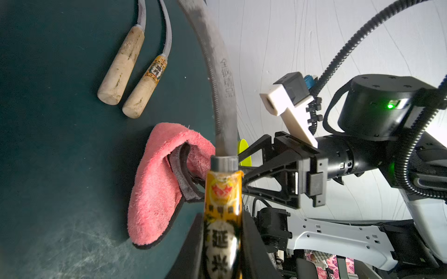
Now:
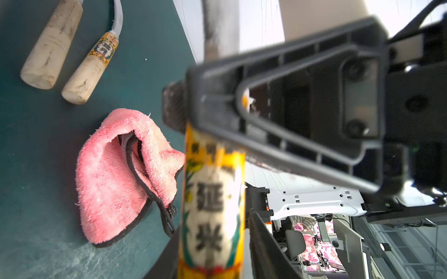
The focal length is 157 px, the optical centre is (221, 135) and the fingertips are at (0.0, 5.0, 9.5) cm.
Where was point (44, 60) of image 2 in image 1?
[115, 82]
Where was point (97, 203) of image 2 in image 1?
[147, 208]
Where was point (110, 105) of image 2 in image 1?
[154, 119]
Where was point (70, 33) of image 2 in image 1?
[134, 58]
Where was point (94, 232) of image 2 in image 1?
[139, 235]
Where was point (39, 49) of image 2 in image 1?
[112, 73]
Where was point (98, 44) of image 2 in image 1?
[152, 66]
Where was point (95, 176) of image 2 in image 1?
[152, 184]
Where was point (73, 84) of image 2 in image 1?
[132, 102]
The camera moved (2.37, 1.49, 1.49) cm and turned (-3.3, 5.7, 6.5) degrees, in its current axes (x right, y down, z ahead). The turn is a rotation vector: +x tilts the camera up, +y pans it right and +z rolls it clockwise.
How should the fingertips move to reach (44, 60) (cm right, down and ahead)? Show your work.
Match in image 1: (115, 82)
Lens distortion: small
Without the rotation = (115, 82) rotated by (3.3, -5.7, -6.5) degrees = (81, 82)
Parallax in x = 81 − 44 = 37 px
Pixels from centre = 81 − 221 = -140 px
Depth = (focal length × move right − pixels from centre × move ahead) ÷ parallax = (157 × 2.37 − (-140) × 1.49) ÷ 37 = (372.09 − (-208.6)) ÷ 37 = 580.69 ÷ 37 = 15.7 cm
Right of the camera ≈ -17.9 cm
Down from the camera ≈ -7.1 cm
Offset = (right, down, depth) − fingertips = (-17.9, -7.1, 15.7) − (0.0, 5.0, 9.5) = (-17.9, -12.1, 6.2) cm
Would the fingertips close on that exact spot? no
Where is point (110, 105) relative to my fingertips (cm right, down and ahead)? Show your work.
Match in image 1: (154, 119)
Lens distortion: small
Without the rotation = (154, 119) rotated by (3.3, -5.7, -6.5) degrees = (132, 118)
Parallax in x = 132 − 110 = 22 px
Pixels from centre = 132 − 221 = -89 px
Depth = (focal length × move right − pixels from centre × move ahead) ÷ parallax = (157 × 2.37 − (-89) × 1.49) ÷ 22 = (372.09 − (-132.61)) ÷ 22 = 504.7 ÷ 22 = 22.9 cm
Right of the camera ≈ -16.4 cm
Down from the camera ≈ -4.1 cm
Offset = (right, down, depth) − fingertips = (-16.4, -4.1, 22.9) − (0.0, 5.0, 9.5) = (-16.4, -9.1, 13.4) cm
Would the fingertips close on that exact spot? no
